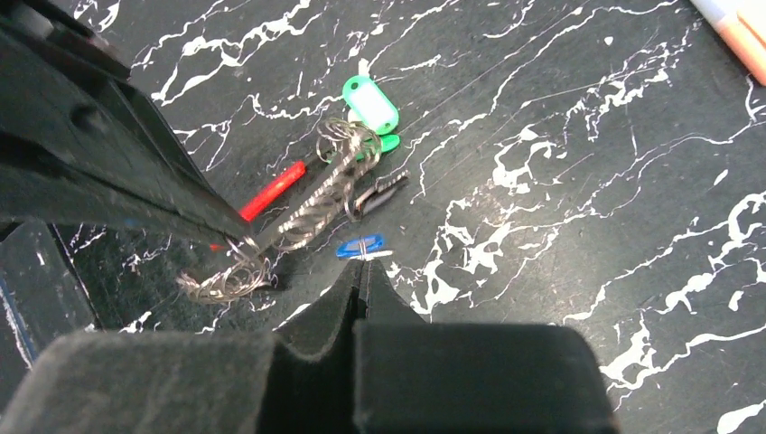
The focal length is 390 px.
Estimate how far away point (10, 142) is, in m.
0.110
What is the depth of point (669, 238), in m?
0.224
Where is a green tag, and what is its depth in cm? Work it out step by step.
Pixel: (365, 99)
Opposite edges: (349, 80), (391, 129)
Size in the image = √((391 - 349)² + (129 - 80)²) = 65 px
True size ≈ 4.4 cm
Distance = focal length · true size / size in the image = 390 · 4.4 / 65 = 26.4 cm
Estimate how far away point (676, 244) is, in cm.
22.3
